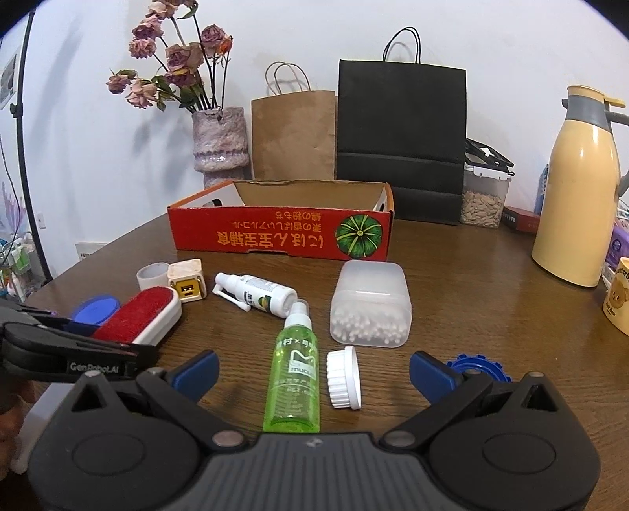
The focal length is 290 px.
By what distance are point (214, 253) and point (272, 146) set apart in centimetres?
32.8

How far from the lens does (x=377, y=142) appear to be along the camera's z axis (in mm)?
503

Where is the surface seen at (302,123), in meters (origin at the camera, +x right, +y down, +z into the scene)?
(-0.029, -0.341, 0.555)

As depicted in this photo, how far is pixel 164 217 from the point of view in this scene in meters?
0.62

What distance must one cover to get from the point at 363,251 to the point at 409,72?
1.251ft

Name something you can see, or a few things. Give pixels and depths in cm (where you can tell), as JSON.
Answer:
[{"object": "seed jar", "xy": [484, 197], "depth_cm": 50.4}, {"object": "green spray bottle", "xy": [295, 377], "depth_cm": 16.6}, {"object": "blue toothed cap", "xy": [478, 366]}, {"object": "yellow thermos", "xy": [578, 189]}, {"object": "cotton swab box", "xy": [372, 303], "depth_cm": 22.3}, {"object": "open red cardboard box", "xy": [275, 236], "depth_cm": 38.0}]

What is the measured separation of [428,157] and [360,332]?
41.9cm

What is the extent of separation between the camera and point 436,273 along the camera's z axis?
1.143 feet

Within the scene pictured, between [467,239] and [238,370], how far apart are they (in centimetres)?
43.2

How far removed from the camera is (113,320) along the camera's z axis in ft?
0.69

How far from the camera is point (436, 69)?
405 mm

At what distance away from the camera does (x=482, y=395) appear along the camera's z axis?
0.238 feet

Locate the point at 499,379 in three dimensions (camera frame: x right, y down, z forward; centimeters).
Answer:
(12.7, 6.6, 16.5)

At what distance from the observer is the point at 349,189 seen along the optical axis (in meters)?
0.54

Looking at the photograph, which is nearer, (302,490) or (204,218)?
(302,490)

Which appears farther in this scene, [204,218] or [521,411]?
[204,218]

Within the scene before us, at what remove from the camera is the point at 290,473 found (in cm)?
4.6

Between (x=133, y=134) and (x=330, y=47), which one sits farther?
(x=133, y=134)
